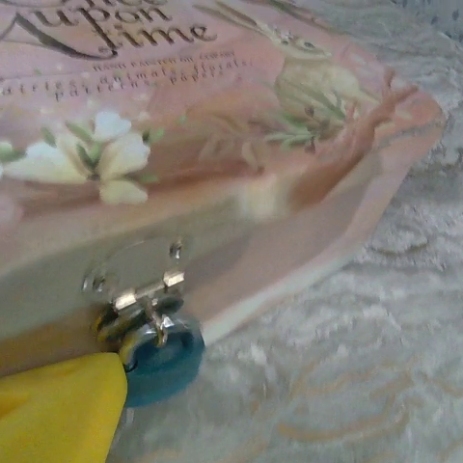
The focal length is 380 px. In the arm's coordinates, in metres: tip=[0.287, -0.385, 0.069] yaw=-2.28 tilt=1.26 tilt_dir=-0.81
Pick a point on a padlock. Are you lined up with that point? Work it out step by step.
Padlock: at (161, 356)
Where the gripper would land if lowered vertically: (248, 435)
Offset right in the picture: about -0.032 m
Offset up in the picture: about 0.004 m
Picture right, in the arm's axes = (cos(yaw), sin(yaw)) = (cos(-2.28), sin(-2.28)) = (-0.651, -0.759)
Picture up, in the arm's axes = (-sin(yaw), cos(yaw)) = (0.759, -0.651)
Move = offset right * picture right + offset up * picture up = -0.032 * (-0.651, -0.759) + 0.004 * (0.759, -0.651) = (0.024, 0.022) m
Target = tip + move = (0.287, -0.385) + (0.024, 0.022) = (0.311, -0.363) m
Distance to move = sqrt(0.024^2 + 0.022^2) = 0.033 m
Lined up (within 0.02 m)? 0.033 >= 0.02, so no
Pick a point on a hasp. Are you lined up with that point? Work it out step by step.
Hasp: at (139, 278)
Where the gripper would land if lowered vertically: (248, 435)
Offset right in the picture: about -0.040 m
Offset up in the picture: about 0.011 m
Picture right, in the arm's axes = (cos(yaw), sin(yaw)) = (cos(-2.28), sin(-2.28)) = (-0.651, -0.759)
Picture up, in the arm's axes = (-sin(yaw), cos(yaw)) = (0.759, -0.651)
Move = offset right * picture right + offset up * picture up = -0.040 * (-0.651, -0.759) + 0.011 * (0.759, -0.651) = (0.034, 0.023) m
Target = tip + move = (0.287, -0.385) + (0.034, 0.023) = (0.321, -0.362) m
Distance to move = sqrt(0.034^2 + 0.023^2) = 0.041 m
Lined up (within 0.02 m)? 0.041 >= 0.02, so no
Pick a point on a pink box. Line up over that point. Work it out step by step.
Pink box: at (270, 145)
Where the gripper would land if lowered vertically: (248, 435)
Offset right in the picture: about -0.016 m (measured parallel to the ground, though from here the point appears right of the landing spot)
Offset up in the picture: about 0.045 m
Picture right, in the arm's axes = (cos(yaw), sin(yaw)) = (cos(-2.28), sin(-2.28)) = (-0.651, -0.759)
Picture up, in the arm's axes = (-sin(yaw), cos(yaw)) = (0.759, -0.651)
Move = offset right * picture right + offset up * picture up = -0.016 * (-0.651, -0.759) + 0.045 * (0.759, -0.651) = (0.045, -0.017) m
Target = tip + move = (0.287, -0.385) + (0.045, -0.017) = (0.332, -0.402) m
Distance to move = sqrt(0.045^2 + (-0.017)^2) = 0.048 m
Lined up before the move (within 0.02 m)? 0.048 >= 0.02, so no
